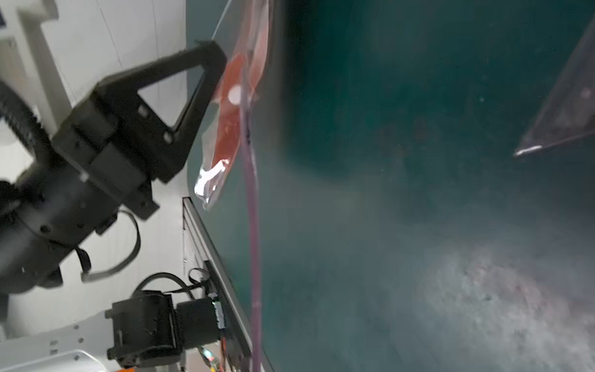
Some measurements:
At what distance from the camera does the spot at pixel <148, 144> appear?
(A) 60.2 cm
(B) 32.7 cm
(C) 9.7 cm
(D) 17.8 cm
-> D
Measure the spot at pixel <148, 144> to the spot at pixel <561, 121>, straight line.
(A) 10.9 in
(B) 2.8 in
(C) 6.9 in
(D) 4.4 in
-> C
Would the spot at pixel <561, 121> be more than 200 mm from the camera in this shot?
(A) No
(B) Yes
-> A
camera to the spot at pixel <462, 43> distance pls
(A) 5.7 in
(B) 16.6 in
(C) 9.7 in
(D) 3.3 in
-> A
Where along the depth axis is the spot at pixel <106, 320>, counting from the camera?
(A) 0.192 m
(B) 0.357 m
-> B
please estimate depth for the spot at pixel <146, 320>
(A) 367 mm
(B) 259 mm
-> A
